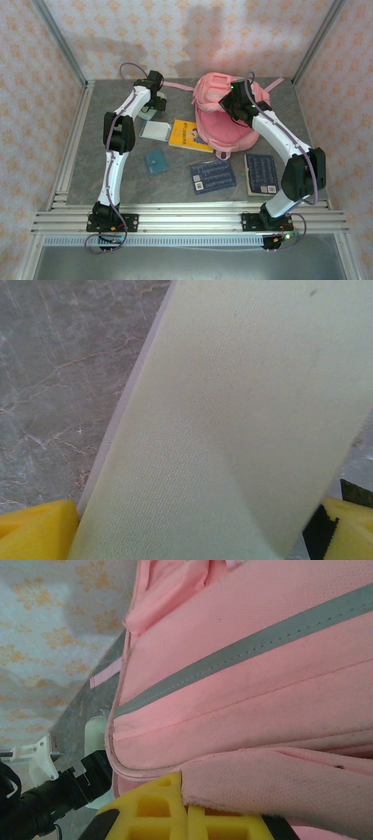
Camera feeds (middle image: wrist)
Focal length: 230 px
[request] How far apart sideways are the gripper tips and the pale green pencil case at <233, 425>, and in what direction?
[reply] Right 0.6 in.
